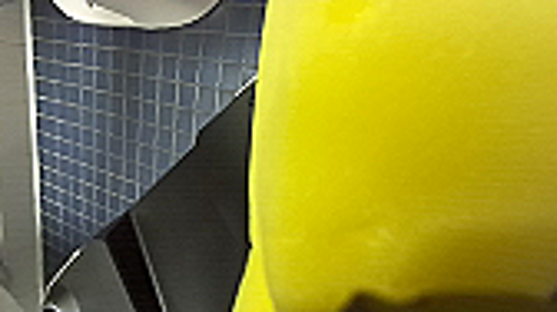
Operator: Looking at this photo, is pixel (240, 267) or pixel (61, 61) farther from where the picture was taken?
a. pixel (61, 61)
b. pixel (240, 267)
Robot: a
Operator: I'd like the distance from the camera to pixel (233, 68).
a. 54.5 centimetres
b. 102.6 centimetres
Robot: a
Operator: How far from the camera would you say pixel (54, 104) is?
a. 267.0 centimetres
b. 79.9 centimetres
c. 146.1 centimetres
Robot: b
Operator: Find the distance between pixel (207, 247) and the camera.
a. 12.8 centimetres
b. 32.0 centimetres
c. 50.8 centimetres
d. 20.2 centimetres
Robot: b
Operator: Give me the depth of pixel (207, 194).
a. 65.0 centimetres
b. 31.4 centimetres
c. 134.2 centimetres
d. 15.2 centimetres
Robot: b
